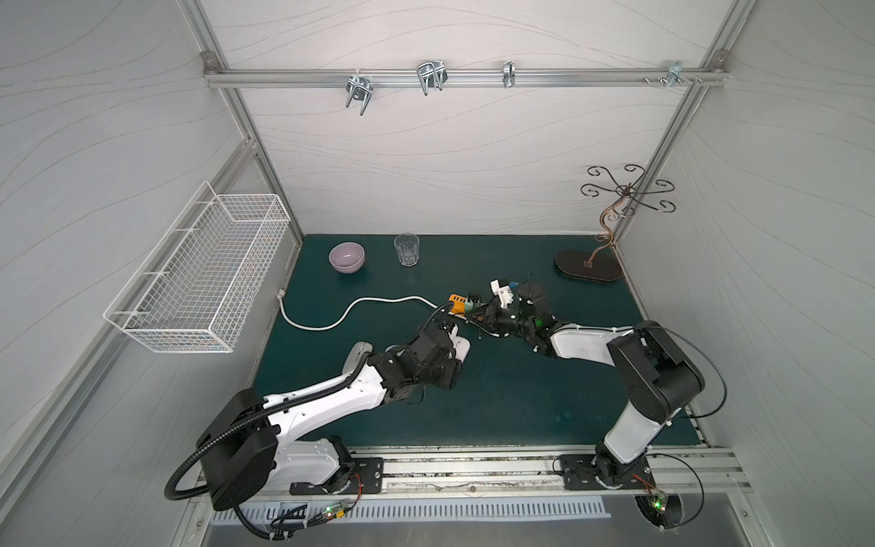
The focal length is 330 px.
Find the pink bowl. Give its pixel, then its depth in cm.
(347, 258), 113.0 cm
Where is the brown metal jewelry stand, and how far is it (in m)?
(604, 262), 1.118 m
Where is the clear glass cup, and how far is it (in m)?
(407, 244), 1.160 m
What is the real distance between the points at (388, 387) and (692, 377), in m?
0.467
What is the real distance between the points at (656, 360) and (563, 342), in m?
0.167
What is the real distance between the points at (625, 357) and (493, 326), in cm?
35.0
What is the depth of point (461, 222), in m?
1.213
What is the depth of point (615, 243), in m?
1.277
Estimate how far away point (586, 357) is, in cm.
62.0
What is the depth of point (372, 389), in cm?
54.0
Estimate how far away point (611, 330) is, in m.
0.577
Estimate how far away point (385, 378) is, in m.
0.566
